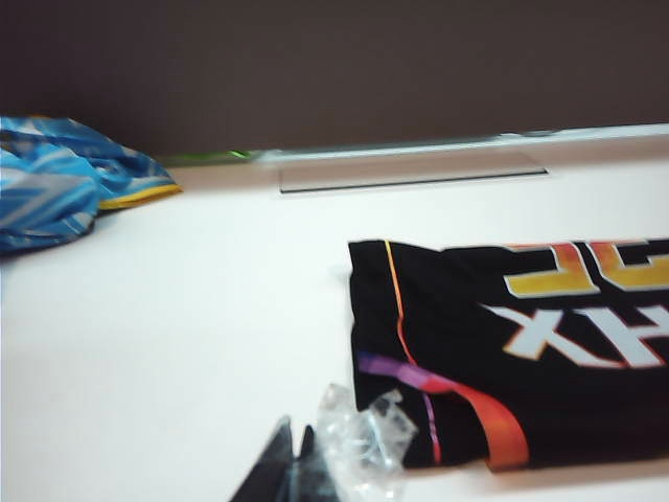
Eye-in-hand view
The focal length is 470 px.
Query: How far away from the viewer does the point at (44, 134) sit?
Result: around 60.8 cm
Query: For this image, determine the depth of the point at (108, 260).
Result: around 49.5 cm
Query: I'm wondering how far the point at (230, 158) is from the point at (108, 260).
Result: around 31.1 cm
